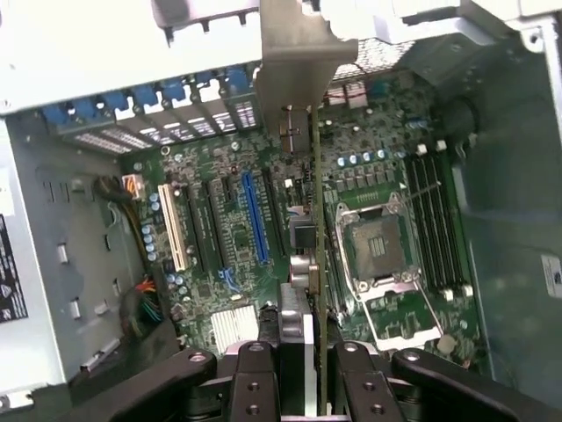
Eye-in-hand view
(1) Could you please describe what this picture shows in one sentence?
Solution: A black robotic gripper is reaching into an open metal computer case, where a green circuit board with slots, connectors and a processor socket can be seen.
(2) The surface at column 159, row 382 — depth? Report lengths in cm.
Solution: Estimated at 8.7 centimeters.
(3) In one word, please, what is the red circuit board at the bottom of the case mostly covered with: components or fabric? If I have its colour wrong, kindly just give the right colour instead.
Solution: Green
(4) If I'm looking through this camera, how far away is the empty CPU socket at column 377, row 246? Report lengths in cm.
Solution: About 35.0 centimeters.
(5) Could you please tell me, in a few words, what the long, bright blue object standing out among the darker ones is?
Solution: An expansion slot
(6) is the surface at column 240, row 181 closer than 20 centimeters to the camera
Solution: No
